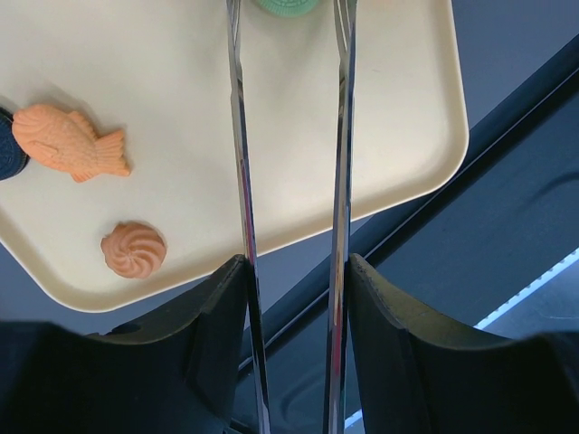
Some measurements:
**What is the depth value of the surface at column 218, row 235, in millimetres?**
257 mm or so.

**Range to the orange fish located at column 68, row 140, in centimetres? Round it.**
I'd say 20 cm.

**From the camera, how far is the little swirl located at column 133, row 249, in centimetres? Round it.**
The camera is 24 cm from the little swirl located at column 133, row 249.

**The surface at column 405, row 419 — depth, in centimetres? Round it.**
Estimated at 7 cm.

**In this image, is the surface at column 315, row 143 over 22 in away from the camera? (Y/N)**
N

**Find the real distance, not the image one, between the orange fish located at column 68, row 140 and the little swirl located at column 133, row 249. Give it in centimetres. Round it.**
I'd say 8 cm.

